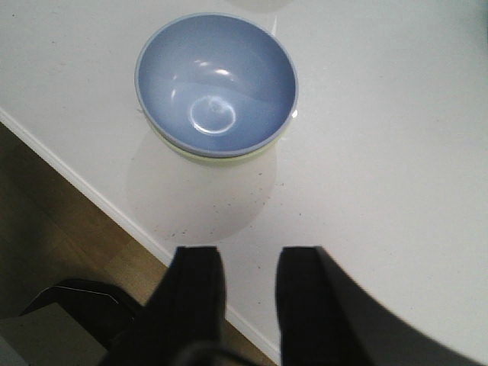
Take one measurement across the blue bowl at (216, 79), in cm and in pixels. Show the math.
Actual size: about 13.3 cm
Edge pixels: (136, 85), (296, 85)
Size in the image = 296 - 136 = 160 px
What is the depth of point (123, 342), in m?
0.079
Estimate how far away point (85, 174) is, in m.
0.351
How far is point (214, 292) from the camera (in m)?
0.094
